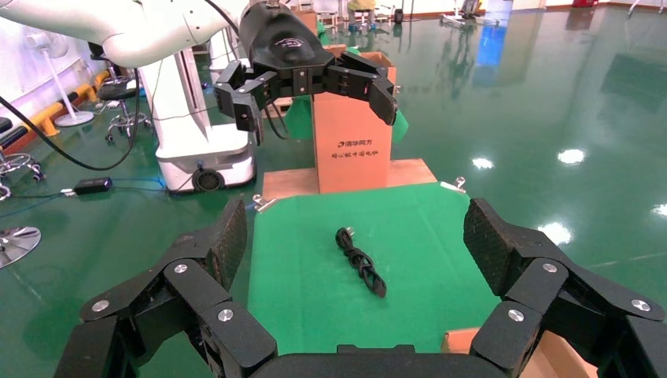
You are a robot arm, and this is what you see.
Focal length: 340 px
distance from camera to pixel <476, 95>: 10.2 ft
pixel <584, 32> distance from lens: 15.3 ft
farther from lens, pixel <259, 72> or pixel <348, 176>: Pixel <348, 176>
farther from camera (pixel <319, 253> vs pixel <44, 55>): Pixel <44, 55>
